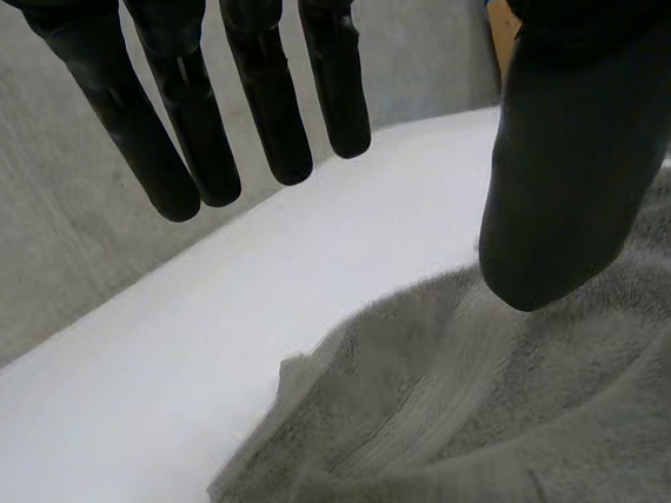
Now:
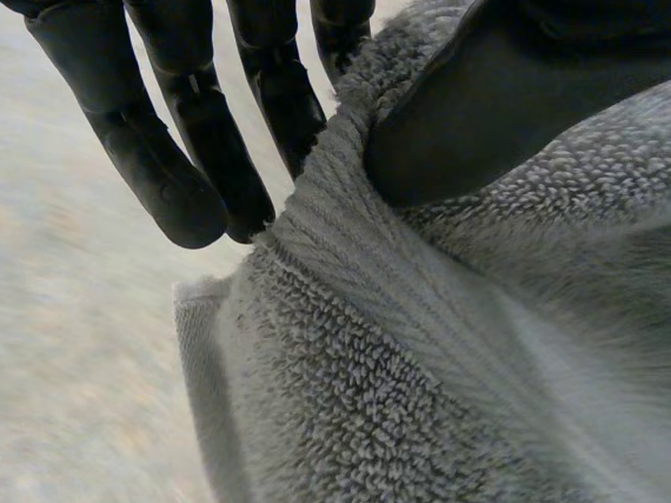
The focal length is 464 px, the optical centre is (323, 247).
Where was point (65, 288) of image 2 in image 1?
out of view
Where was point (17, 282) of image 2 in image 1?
out of view
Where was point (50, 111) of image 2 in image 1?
out of view
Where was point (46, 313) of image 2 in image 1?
out of view
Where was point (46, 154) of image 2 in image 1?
out of view
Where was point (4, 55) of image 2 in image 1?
out of view
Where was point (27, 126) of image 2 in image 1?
out of view
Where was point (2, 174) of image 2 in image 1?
out of view
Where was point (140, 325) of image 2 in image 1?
out of view
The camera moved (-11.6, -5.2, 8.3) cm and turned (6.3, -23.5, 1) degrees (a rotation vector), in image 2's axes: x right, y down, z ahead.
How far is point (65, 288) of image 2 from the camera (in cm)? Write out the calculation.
Same point in image 1: out of view, so can't triangulate
Estimated depth ~ 52.4 cm
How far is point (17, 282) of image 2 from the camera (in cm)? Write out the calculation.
Same point in image 1: out of view, so can't triangulate
Estimated depth ~ 51.0 cm
